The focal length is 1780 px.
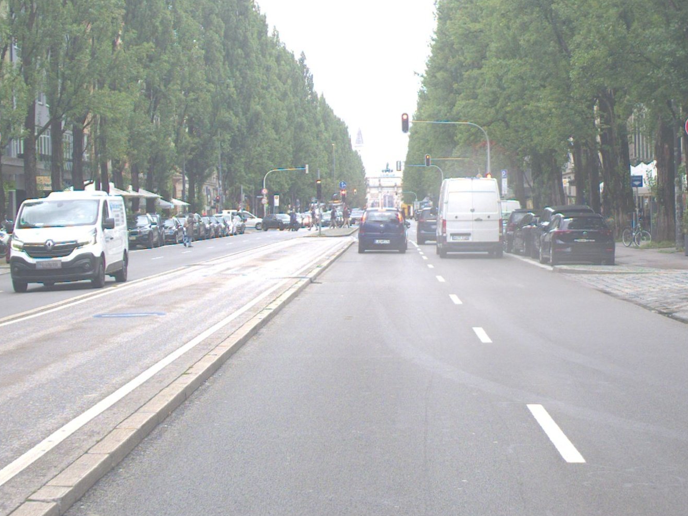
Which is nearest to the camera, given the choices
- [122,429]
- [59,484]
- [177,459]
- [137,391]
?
[59,484]

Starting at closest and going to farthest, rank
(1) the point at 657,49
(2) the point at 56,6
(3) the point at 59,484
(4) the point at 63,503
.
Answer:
(4) the point at 63,503 → (3) the point at 59,484 → (1) the point at 657,49 → (2) the point at 56,6

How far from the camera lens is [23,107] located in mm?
70020

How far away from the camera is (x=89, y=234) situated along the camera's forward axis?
3664cm

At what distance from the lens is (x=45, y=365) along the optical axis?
16.3 m

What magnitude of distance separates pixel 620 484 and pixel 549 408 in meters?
3.62

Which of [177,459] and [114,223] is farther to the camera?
[114,223]

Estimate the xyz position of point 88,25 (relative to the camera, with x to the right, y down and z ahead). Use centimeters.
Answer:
(-1107, -1001, 7697)

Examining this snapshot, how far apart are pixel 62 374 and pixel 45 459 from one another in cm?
518

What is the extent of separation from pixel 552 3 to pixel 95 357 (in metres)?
57.6

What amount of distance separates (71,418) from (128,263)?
26132mm

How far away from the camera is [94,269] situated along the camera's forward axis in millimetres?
36541

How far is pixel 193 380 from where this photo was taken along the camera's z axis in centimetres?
1479

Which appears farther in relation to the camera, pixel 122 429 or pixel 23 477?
pixel 122 429

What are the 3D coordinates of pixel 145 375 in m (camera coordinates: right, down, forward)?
(-1.70, 0.99, 15.26)

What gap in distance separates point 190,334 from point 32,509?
11.5 meters

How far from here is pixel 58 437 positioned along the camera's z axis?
11.2 metres

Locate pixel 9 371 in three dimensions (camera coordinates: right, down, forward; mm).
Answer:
(-2927, 990, 15627)

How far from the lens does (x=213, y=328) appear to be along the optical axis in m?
20.9

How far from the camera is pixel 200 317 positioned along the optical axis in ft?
76.1

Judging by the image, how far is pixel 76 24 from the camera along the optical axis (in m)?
77.0

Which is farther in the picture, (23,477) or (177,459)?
(177,459)

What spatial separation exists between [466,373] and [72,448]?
20.9 ft
